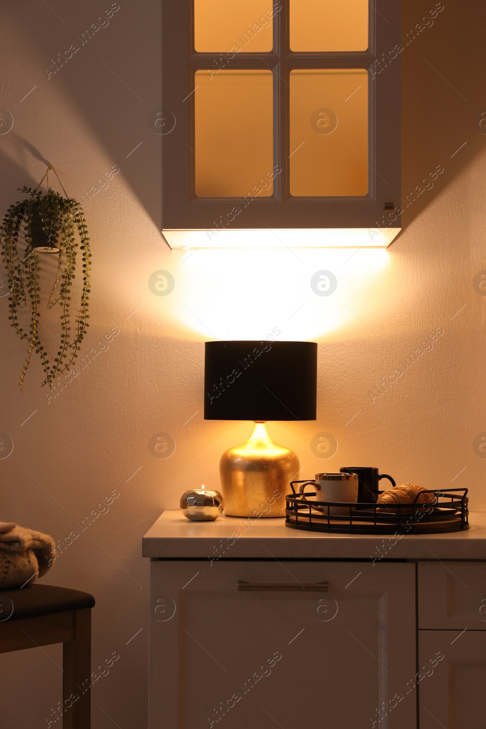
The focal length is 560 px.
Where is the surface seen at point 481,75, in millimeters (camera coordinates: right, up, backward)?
(789, 953, -1853)

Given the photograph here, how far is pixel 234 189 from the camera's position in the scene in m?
1.53

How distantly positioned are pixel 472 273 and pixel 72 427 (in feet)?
4.57

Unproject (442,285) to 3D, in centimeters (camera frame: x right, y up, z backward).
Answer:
(65, 26, -183)

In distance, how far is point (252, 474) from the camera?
5.15 feet

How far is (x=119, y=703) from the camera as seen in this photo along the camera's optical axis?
5.72 feet

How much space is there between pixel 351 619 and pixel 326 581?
100 mm

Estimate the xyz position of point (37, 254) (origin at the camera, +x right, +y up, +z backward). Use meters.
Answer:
(-0.67, 0.36, -1.83)

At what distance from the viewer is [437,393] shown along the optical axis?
1.81m

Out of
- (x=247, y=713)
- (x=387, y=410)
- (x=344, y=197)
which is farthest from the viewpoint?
(x=387, y=410)

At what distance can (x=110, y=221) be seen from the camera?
1.86 metres

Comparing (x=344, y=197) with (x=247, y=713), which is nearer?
(x=247, y=713)

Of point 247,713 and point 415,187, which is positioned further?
point 415,187

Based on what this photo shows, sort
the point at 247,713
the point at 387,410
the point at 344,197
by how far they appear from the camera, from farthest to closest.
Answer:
1. the point at 387,410
2. the point at 344,197
3. the point at 247,713

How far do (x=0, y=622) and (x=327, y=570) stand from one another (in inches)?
29.3

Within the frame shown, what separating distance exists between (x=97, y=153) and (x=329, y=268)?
2.82 feet

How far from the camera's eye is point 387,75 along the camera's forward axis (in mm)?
1510

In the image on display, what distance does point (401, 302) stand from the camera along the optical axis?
5.99 feet

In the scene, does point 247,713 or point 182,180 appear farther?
point 182,180

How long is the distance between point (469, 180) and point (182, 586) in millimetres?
1525

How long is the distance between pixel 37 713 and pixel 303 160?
6.06 ft

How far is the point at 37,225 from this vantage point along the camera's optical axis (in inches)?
68.5

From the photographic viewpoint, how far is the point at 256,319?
6.01 feet
